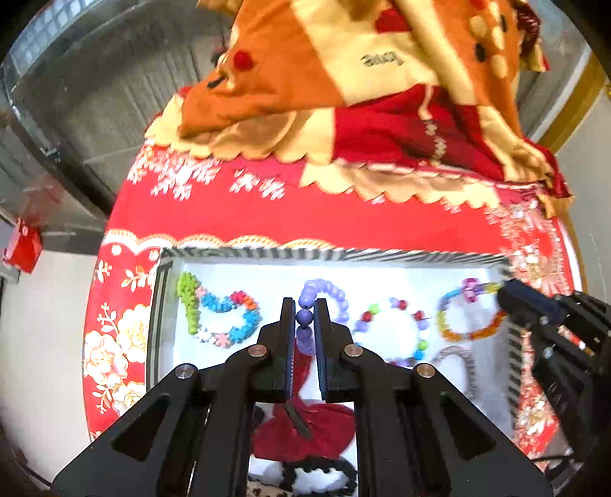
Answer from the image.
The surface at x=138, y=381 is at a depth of 15.7 centimetres.
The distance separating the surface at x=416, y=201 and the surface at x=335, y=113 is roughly 13.4 centimetres.
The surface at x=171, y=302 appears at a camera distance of 17.8 centimetres.
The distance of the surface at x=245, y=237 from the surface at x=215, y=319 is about 8.1 centimetres.
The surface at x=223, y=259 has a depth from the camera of 18.6 centimetres.
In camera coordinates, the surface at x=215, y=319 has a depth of 18.2 centimetres.
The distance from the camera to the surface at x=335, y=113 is 23.4 centimetres.
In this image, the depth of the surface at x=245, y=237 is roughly 21.6 centimetres.
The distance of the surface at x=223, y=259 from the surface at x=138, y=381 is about 15.1 centimetres.
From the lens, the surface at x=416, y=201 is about 23.5 centimetres away.
